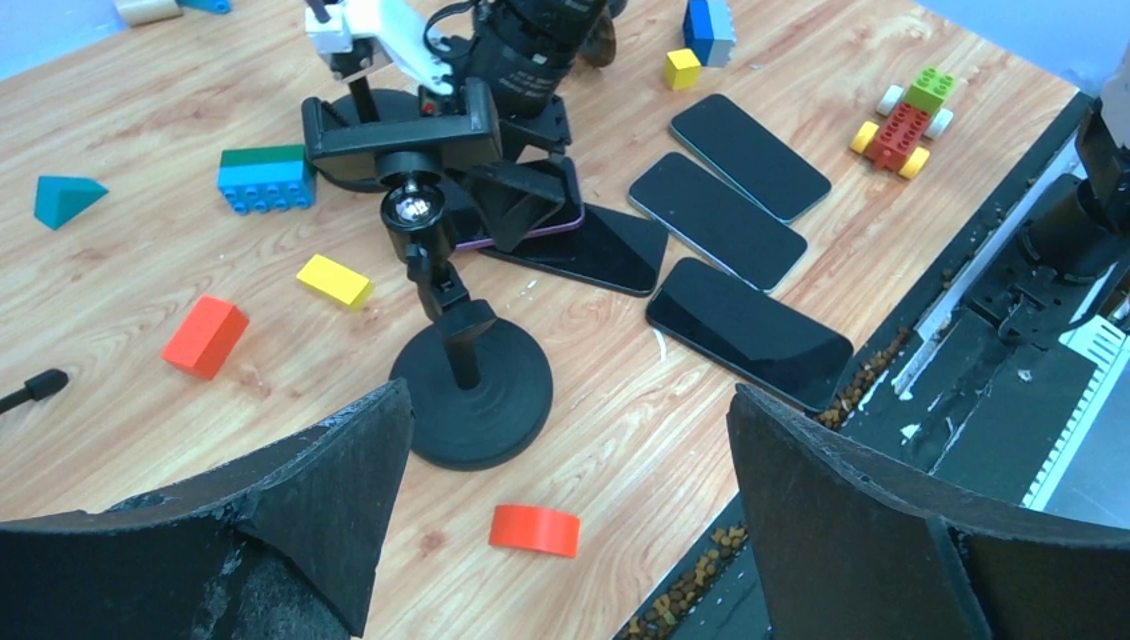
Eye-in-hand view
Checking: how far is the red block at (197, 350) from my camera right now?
approximately 38.0 cm
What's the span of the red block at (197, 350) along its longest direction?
approximately 5.3 cm
